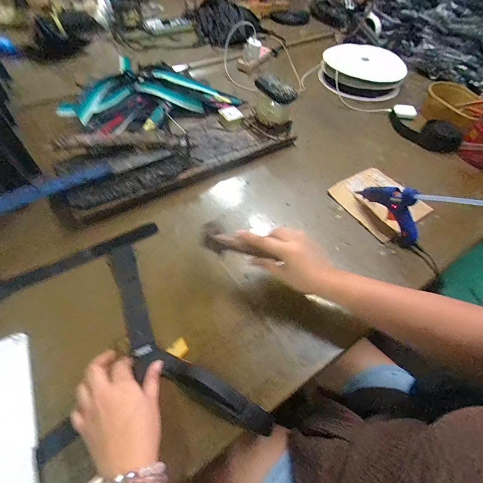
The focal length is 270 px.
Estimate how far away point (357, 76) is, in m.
0.82
